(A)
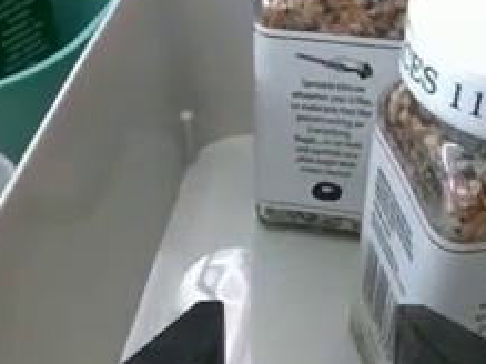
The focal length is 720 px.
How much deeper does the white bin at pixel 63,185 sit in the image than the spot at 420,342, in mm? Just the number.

76

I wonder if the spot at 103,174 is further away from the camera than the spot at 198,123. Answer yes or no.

no

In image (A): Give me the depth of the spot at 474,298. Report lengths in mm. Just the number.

146

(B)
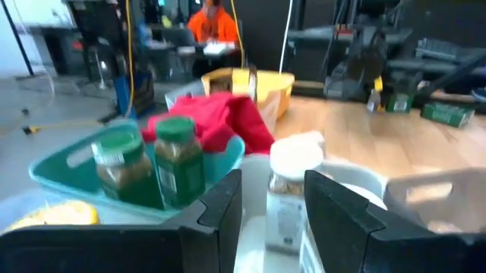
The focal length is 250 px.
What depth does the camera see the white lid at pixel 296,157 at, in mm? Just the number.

206

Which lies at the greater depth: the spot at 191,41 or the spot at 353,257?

spot at 191,41

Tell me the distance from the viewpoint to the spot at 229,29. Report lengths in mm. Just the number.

2952

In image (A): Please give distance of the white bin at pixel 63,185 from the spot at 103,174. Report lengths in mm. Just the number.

25

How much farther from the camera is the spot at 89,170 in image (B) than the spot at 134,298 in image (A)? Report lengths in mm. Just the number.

103

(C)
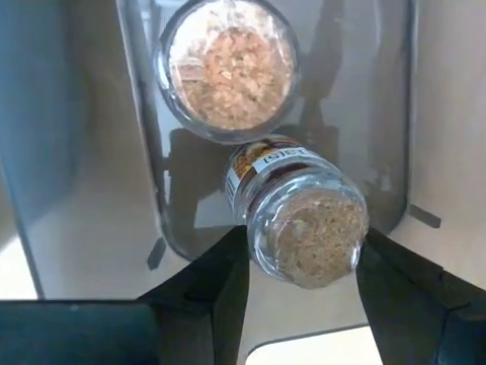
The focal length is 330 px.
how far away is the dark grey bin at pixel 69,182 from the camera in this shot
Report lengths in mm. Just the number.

147

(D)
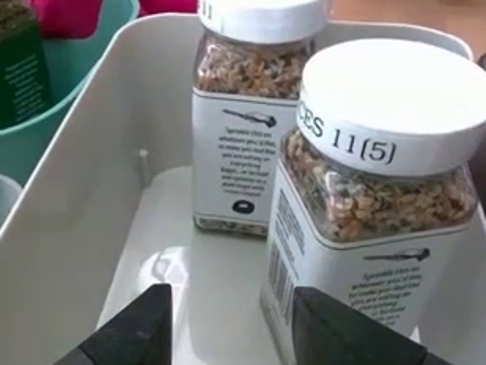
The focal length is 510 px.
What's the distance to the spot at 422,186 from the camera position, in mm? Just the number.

134

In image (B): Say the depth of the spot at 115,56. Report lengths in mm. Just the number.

2652

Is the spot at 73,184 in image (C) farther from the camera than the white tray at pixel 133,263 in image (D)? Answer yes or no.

no

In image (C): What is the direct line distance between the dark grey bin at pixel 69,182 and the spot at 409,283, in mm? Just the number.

139

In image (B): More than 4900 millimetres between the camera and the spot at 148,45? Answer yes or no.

no

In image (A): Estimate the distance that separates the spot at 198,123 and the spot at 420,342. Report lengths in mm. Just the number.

181

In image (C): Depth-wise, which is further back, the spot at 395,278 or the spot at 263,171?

spot at 263,171

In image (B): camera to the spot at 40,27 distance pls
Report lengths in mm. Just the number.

3981

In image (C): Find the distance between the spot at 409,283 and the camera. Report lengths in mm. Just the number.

66

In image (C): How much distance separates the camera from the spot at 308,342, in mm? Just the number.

175

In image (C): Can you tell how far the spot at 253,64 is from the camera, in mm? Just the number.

80

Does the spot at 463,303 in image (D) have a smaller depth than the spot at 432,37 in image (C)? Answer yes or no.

no

